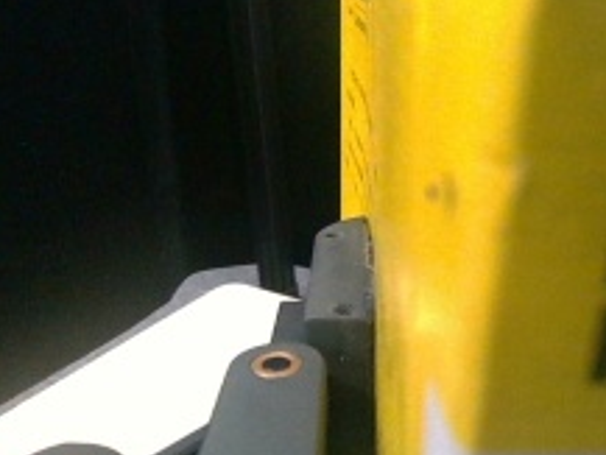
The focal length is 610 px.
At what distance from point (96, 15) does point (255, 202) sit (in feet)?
2.04

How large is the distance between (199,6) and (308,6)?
28.4 centimetres

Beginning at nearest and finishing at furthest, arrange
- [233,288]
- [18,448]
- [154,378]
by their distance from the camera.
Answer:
1. [18,448]
2. [154,378]
3. [233,288]

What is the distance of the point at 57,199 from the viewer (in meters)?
1.42

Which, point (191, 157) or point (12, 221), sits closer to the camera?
point (12, 221)

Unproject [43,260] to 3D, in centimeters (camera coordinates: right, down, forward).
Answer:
(-57.9, 7.6, 142.7)

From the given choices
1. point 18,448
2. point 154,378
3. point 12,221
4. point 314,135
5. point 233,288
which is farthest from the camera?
point 314,135

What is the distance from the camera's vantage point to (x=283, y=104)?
1634 mm

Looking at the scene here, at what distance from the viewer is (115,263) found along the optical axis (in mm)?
1576

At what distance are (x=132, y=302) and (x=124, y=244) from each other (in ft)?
0.55

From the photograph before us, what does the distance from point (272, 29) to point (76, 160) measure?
1.885 ft

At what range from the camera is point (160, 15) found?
60.01 inches

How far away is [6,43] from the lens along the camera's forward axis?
50.18 inches

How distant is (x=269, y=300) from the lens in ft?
2.36

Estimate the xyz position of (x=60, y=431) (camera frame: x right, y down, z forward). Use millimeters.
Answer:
(-206, 175, 539)

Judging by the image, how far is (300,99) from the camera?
1.60m

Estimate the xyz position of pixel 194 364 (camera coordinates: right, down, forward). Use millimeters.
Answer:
(-106, 136, 614)

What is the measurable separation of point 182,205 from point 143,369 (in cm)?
110.9

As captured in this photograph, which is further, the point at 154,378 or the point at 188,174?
the point at 188,174

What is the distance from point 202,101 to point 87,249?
480 mm

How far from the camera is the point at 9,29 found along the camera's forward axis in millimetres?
1271

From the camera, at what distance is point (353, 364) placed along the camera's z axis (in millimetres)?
91

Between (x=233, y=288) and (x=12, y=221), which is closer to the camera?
(x=233, y=288)
